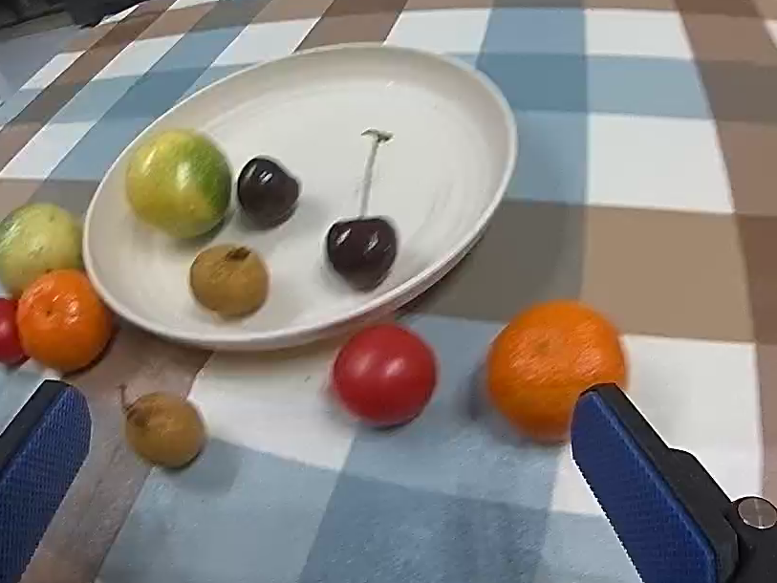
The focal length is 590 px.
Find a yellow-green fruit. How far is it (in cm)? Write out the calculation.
Location: (177, 183)
Opposite edges: (177, 128), (177, 240)
Apparent size = 240 - 128 = 112 px
Actual size ~ 4.8 cm
Depth = focal length * actual size / apparent size = 590 * 4.8 / 112 = 25.3 cm
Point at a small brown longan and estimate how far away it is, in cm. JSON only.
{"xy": [162, 428], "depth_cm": 17.3}
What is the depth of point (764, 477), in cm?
12.7
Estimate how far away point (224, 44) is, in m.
0.44
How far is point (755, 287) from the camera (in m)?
0.17
